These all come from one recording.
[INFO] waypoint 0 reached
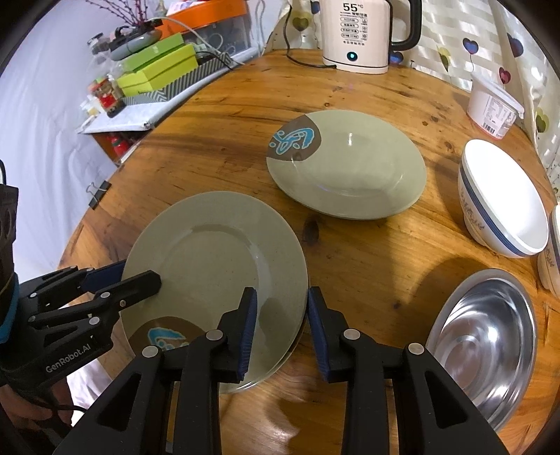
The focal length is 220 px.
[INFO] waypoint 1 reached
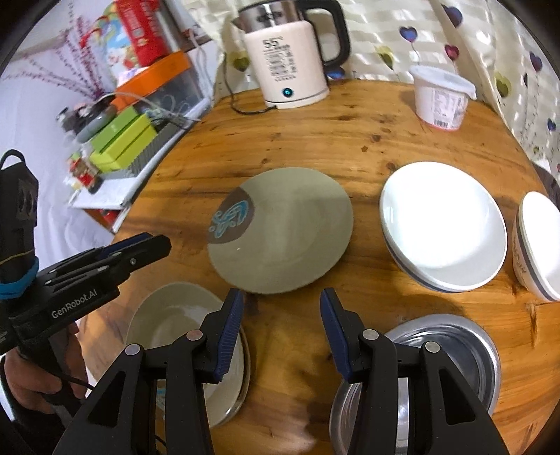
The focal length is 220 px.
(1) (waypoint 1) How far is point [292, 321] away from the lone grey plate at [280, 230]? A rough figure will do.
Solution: 9 centimeters
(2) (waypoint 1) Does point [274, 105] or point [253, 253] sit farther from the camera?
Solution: point [274, 105]
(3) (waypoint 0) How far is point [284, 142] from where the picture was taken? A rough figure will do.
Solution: 19 centimeters
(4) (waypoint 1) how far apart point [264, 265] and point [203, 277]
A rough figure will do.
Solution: 8 centimeters
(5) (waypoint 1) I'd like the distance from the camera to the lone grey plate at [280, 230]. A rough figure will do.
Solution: 22 centimeters
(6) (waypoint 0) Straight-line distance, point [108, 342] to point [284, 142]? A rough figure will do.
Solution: 21 centimeters
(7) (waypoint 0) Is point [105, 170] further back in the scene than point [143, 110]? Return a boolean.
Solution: true
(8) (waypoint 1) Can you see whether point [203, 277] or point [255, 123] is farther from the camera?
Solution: point [255, 123]
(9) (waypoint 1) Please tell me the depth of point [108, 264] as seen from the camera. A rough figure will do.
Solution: 11 centimeters
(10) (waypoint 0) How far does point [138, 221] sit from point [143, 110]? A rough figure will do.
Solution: 39 centimeters
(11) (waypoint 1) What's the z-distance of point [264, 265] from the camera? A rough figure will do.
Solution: 20 centimeters
